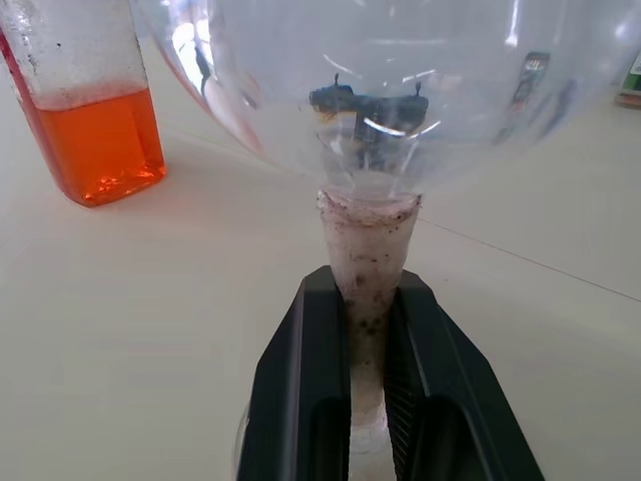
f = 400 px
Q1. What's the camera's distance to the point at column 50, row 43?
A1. 16.8 centimetres

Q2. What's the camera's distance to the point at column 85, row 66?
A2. 17.9 centimetres

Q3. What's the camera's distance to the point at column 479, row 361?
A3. 6.5 centimetres

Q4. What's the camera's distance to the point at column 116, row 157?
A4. 20.4 centimetres

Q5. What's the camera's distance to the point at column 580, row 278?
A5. 16.5 centimetres

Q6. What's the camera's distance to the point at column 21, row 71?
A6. 16.9 centimetres

